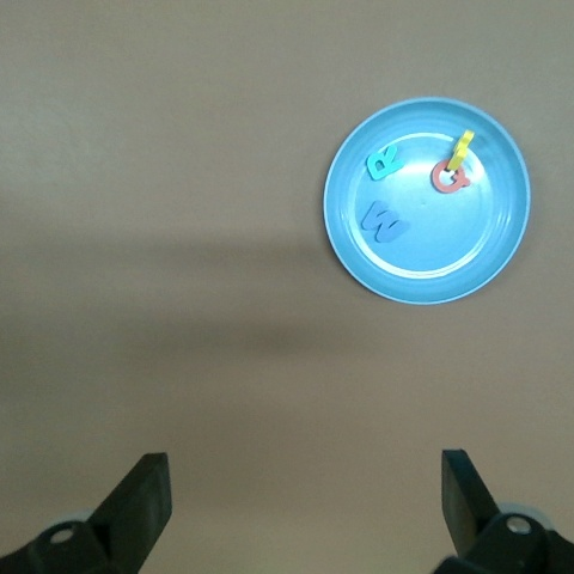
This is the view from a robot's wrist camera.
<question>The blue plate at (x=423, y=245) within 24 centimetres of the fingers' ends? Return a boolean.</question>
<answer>False</answer>
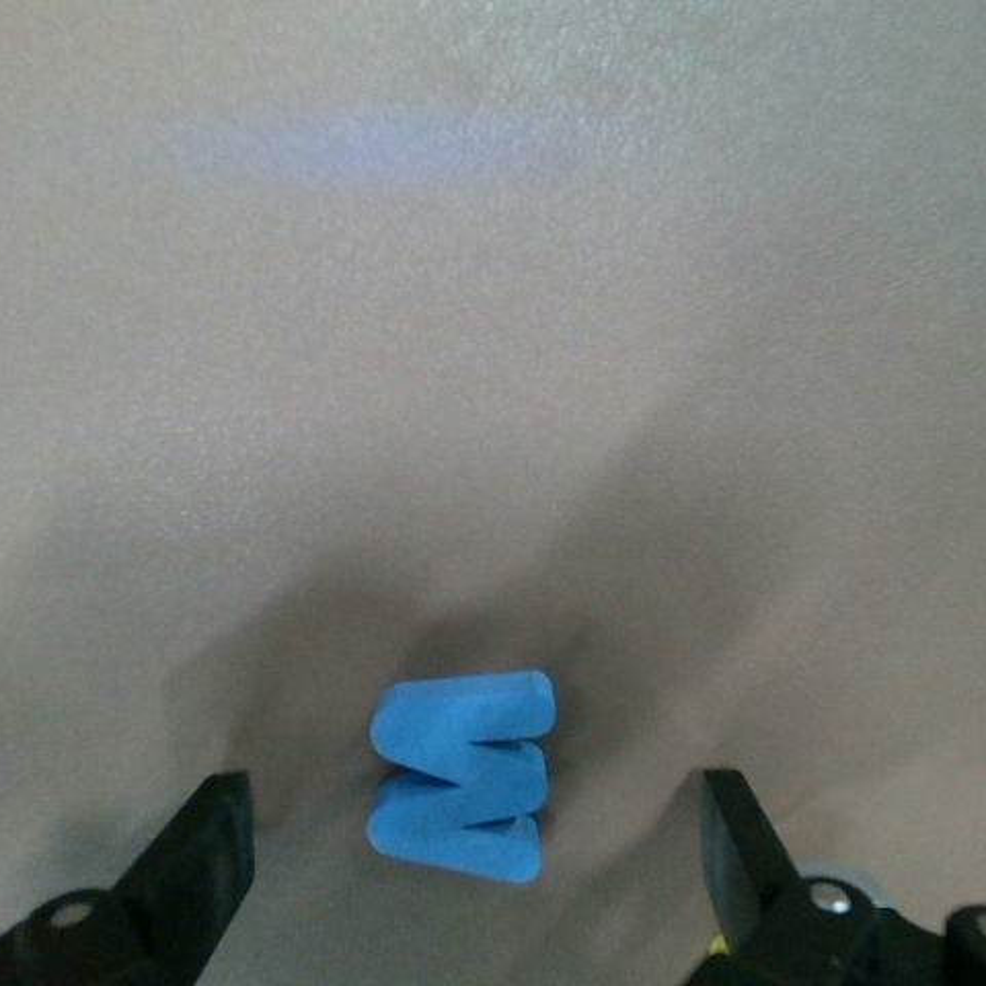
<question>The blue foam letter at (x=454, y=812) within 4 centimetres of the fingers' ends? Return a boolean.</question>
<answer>True</answer>
